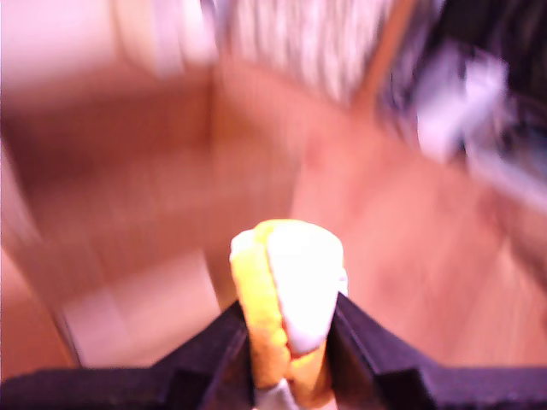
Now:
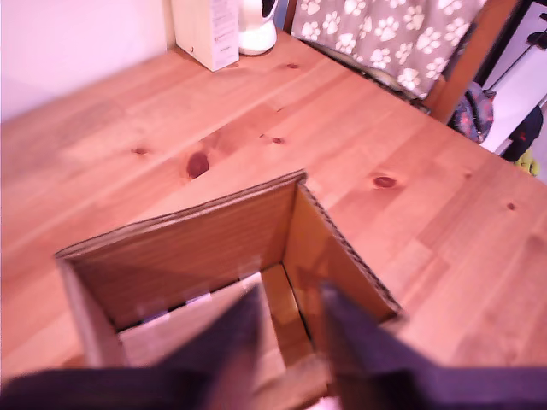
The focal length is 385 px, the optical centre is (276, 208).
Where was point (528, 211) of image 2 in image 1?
[438, 172]
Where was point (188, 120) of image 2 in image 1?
hidden
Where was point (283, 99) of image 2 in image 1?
hidden
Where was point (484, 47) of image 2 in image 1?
[394, 42]
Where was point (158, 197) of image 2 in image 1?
hidden
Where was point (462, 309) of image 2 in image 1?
[380, 241]
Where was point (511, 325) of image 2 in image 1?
[423, 253]
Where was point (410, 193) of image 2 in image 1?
[335, 155]
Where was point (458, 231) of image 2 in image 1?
[377, 183]
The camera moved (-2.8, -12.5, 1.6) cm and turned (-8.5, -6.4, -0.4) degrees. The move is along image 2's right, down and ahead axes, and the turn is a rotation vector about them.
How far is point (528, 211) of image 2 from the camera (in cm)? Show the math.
Match in image 1: (438, 172)
Lens distortion: small
Corrected for the turn = (438, 172) rotated by (8.5, 6.4, 0.4) degrees = (497, 111)
Disparity in y = 111 - 211 = -100 px
Pixels from centre = 111 - 208 = -97 px
Depth = (focal length * move down - pixels from centre * move ahead) / disparity = (385 * (-12.5) - (-97) * 1.6) / (-100) = (-4812.5 - (-155.2)) / (-100) = -4657.3 / (-100) = 46.6 cm
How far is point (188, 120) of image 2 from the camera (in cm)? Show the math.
Match in image 1: hidden, so can't triangulate
Depth by eye: about 51.4 cm
